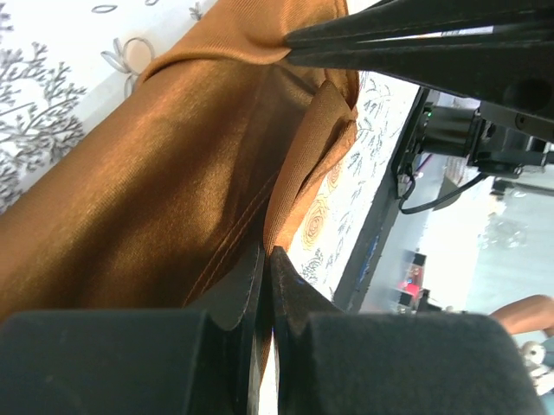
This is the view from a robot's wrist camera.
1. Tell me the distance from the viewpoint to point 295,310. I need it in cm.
Roughly 7.8cm from the viewpoint.
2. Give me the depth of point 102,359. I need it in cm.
Somewhere near 3.1cm.
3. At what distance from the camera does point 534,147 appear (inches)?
The camera is 14.0in from point 534,147.
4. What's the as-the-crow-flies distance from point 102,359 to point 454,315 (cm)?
It's about 3.4cm.
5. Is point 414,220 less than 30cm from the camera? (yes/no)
no
